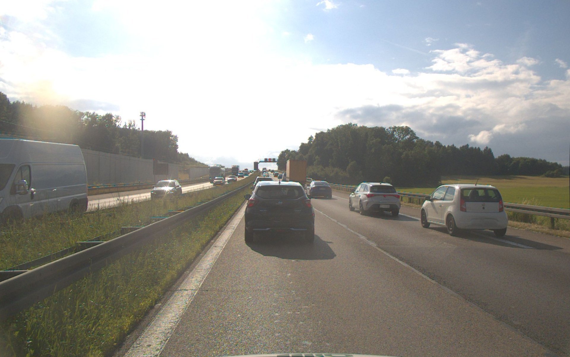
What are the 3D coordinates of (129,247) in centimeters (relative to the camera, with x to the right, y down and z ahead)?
(-237, 101, 710)

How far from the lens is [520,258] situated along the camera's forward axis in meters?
9.80

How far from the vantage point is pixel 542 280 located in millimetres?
7630

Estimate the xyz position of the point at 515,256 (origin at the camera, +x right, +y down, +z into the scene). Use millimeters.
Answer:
(4762, 1630, 10123)

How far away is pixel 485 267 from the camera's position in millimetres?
8741

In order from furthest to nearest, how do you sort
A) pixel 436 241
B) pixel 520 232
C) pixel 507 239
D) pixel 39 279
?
pixel 520 232 > pixel 507 239 > pixel 436 241 > pixel 39 279

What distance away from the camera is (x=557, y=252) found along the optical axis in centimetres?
1090

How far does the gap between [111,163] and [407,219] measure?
2632 inches

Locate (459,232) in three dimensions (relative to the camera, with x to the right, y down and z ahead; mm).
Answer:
(4921, 1567, 13873)

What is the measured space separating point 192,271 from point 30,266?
11.1 ft

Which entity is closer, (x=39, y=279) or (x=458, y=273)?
(x=39, y=279)

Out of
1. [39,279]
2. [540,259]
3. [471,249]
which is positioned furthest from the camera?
[471,249]

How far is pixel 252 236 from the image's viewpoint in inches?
456

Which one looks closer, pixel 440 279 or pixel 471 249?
pixel 440 279

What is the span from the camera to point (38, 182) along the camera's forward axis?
560 inches

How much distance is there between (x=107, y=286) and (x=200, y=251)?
4.68m

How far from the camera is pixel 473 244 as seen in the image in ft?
39.0

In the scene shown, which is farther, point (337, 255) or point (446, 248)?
point (446, 248)

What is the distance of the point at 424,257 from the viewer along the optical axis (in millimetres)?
9725

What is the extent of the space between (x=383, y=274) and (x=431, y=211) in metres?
8.64

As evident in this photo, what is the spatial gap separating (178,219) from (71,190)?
23.2ft

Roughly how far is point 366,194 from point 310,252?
11.8 m

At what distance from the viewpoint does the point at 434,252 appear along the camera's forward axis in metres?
10.4
